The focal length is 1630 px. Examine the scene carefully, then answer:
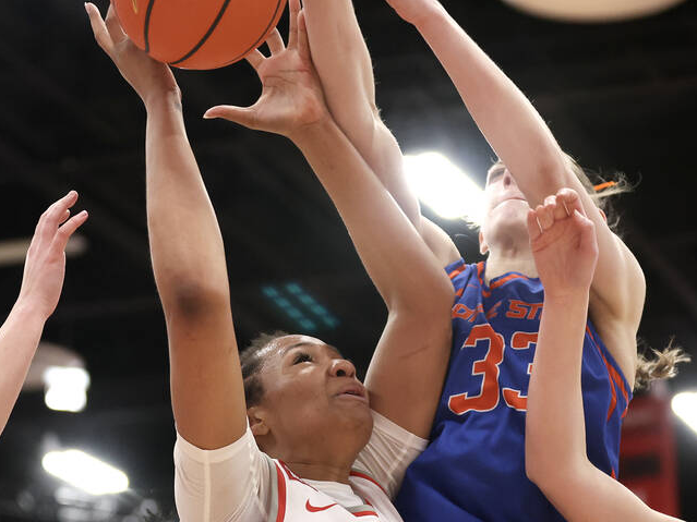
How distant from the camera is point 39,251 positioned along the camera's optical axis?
127 inches

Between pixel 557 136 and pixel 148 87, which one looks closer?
pixel 148 87

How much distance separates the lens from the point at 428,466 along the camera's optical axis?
3364mm

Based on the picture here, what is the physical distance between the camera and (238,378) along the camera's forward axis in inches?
112

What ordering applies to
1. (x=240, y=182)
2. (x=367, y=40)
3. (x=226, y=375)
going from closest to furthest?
(x=226, y=375), (x=367, y=40), (x=240, y=182)

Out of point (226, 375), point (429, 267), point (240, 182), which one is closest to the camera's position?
point (226, 375)

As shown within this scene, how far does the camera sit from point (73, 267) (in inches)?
466

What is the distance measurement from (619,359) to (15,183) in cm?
722

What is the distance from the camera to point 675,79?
880 cm

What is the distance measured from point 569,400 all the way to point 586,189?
0.64 metres

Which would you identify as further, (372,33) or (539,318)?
(372,33)

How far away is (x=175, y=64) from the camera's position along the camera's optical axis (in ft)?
10.7

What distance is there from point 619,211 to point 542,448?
683 centimetres

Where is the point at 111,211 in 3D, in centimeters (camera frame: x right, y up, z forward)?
(-154, 32, 1062)

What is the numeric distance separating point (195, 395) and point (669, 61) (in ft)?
20.6

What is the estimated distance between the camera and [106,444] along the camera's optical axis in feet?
50.1

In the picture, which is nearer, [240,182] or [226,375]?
[226,375]

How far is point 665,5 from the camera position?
23.7 feet

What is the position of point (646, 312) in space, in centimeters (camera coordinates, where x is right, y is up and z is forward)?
(226, -39, 1237)

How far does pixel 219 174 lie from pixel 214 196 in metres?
0.17

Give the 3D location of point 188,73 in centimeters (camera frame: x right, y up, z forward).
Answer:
(-85, 100, 868)

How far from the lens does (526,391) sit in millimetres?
3423

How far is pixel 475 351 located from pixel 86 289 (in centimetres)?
878
